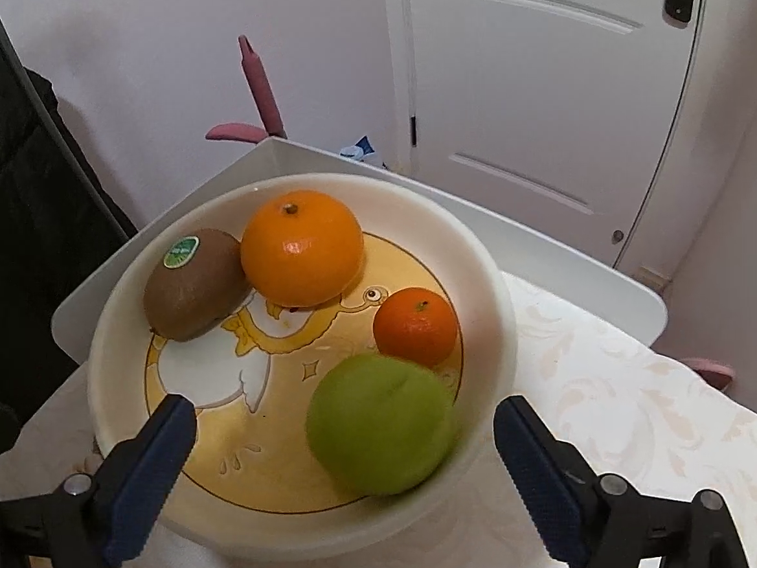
Pushing the green apple to the large orange at (302, 247) moves it, in depth from the camera, farther
With respect to the bowl at (252, 492), the green apple is positioned to the right in the frame.
For the bowl at (252, 492) versus the large orange at (302, 247) in the camera frame, the vertical direction is down.
The large orange at (302, 247) is the target; the vertical direction the green apple needs to travel in the image is up.
